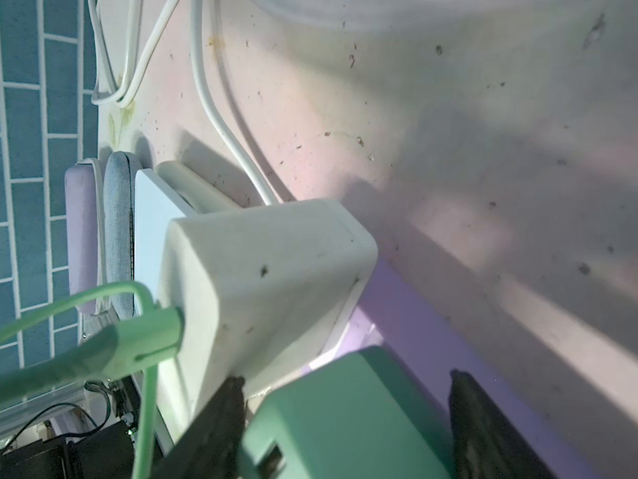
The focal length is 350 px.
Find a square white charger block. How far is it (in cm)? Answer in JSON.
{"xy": [263, 273], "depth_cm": 8.8}
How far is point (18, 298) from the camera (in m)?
0.561
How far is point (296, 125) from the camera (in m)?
0.185
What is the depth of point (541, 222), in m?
0.109
